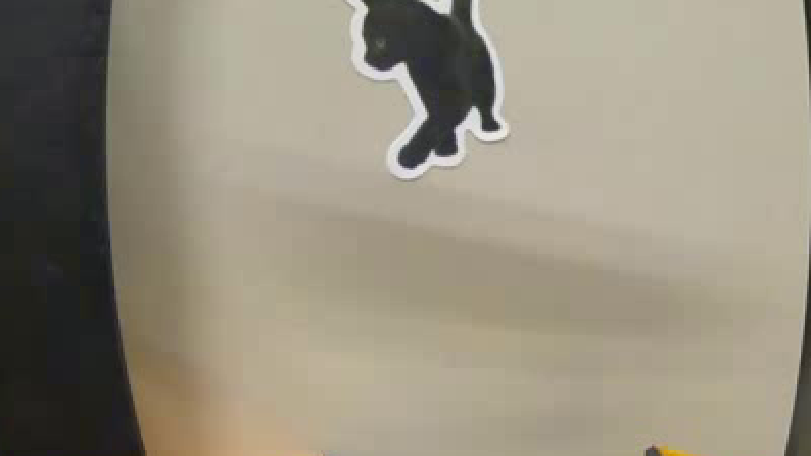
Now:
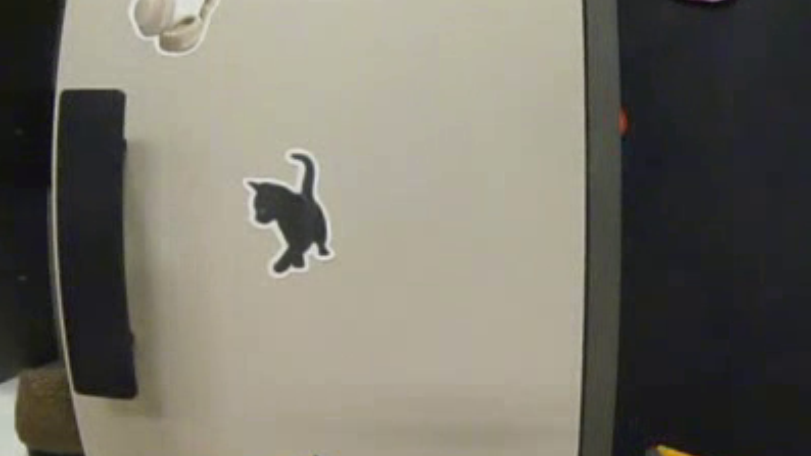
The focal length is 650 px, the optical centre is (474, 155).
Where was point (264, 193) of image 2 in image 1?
[383, 11]
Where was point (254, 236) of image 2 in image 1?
[363, 92]
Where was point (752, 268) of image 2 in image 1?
out of view
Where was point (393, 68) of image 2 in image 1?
out of view
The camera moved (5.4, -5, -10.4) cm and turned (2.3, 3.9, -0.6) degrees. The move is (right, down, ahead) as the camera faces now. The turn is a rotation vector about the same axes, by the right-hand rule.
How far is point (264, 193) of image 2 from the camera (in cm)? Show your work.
Match in image 1: (383, 11)
Lens distortion: too large to triangulate
Depth by eye ≈ 27.3 cm
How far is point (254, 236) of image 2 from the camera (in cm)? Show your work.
Match in image 1: (363, 92)
Lens distortion: too large to triangulate
Depth by eye ≈ 27.1 cm
